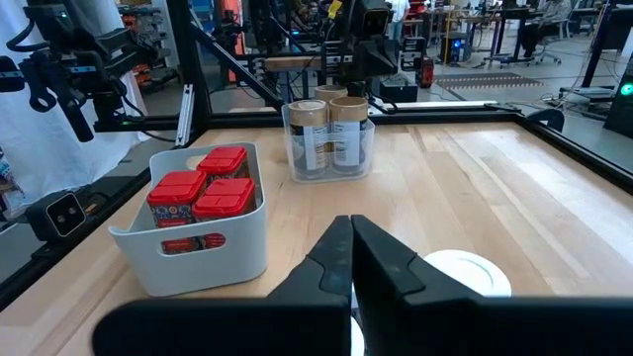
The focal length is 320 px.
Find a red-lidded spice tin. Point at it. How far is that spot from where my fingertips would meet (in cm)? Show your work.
Where the fingertips would meet: at (347, 233), depth ≈ 10.9 cm
Red-lidded spice tin: at (223, 164), depth ≈ 37.8 cm
Forward = object depth − fingertip depth = 37.8 − 10.9 = 26.9 cm
Right of the fingertips ≈ -11.9 cm
Down from the fingertips ≈ -3.4 cm
Straight-line distance = √(forward² + right² + down²) = √(26.9² + (-11.9)² + (-3.4)²) = 29.6 cm
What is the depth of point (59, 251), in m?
0.369
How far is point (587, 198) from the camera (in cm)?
42.5
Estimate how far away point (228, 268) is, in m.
0.308
